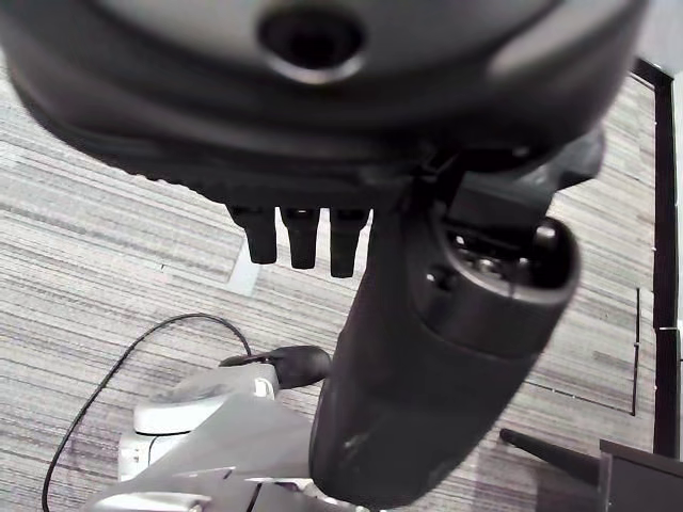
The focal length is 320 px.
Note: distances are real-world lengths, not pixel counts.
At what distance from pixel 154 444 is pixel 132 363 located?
38.3 centimetres

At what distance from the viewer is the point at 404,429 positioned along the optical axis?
83 millimetres

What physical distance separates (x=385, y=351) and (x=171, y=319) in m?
0.60

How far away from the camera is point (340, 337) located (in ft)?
0.33

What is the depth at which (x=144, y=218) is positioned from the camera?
0.60m

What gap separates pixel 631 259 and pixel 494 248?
114.0cm

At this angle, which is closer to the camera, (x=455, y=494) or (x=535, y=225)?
(x=535, y=225)

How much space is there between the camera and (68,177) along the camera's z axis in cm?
58.3

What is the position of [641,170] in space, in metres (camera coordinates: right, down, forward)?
(0.933, -0.316, 0.965)

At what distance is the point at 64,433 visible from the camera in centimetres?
50.8

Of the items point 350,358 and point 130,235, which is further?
point 130,235

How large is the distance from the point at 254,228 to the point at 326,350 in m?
0.54

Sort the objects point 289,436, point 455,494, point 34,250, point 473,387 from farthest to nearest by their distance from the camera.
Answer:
point 455,494
point 34,250
point 289,436
point 473,387

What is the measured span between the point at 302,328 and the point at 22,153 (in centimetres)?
61.7

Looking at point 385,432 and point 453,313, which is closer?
point 453,313

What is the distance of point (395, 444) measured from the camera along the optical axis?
89mm

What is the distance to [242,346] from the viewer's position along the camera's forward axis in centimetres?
59.9

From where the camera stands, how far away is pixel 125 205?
597 mm

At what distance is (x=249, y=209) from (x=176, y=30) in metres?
0.07

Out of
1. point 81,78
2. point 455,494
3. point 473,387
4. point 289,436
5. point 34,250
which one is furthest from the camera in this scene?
point 455,494

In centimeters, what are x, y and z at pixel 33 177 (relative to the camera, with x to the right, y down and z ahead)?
(-56.8, -17.3, 56.8)

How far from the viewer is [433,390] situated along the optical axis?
0.236 ft

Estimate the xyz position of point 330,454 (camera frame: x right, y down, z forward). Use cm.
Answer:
(-0.4, 6.3, 10.7)
